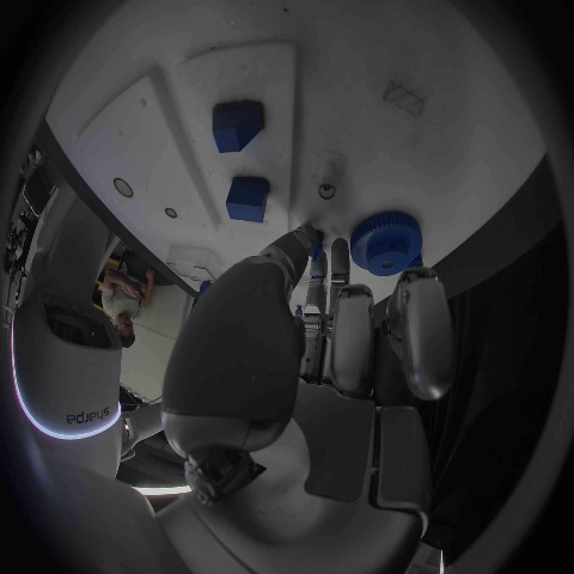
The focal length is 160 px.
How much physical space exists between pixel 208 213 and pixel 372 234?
13.0 cm

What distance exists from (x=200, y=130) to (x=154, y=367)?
7.906 feet

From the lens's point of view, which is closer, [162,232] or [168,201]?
[168,201]

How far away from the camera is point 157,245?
0.640 ft

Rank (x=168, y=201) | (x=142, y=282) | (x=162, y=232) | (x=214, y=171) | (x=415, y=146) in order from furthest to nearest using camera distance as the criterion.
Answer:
(x=142, y=282) → (x=162, y=232) → (x=168, y=201) → (x=214, y=171) → (x=415, y=146)

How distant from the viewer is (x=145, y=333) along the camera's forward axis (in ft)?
5.270

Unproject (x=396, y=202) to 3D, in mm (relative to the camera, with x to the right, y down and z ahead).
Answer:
(74, -48, 94)

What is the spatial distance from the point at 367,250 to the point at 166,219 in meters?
0.186

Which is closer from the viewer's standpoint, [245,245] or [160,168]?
[160,168]

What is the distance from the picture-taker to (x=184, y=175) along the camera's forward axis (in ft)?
0.284

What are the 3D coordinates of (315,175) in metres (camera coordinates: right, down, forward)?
(0.015, -0.056, 0.092)

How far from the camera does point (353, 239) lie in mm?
127

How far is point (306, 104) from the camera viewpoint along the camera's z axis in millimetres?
59

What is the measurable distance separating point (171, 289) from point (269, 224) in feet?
7.220

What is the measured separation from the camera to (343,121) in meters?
0.062

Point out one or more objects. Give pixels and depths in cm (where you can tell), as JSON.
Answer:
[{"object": "blue gear", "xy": [386, 243], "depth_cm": 10.9}, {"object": "board", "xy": [453, 145]}, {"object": "small blue peg", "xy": [317, 248]}]

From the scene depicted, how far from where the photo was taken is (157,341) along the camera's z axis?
1.621 metres

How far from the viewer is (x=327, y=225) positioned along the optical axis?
5.01 inches
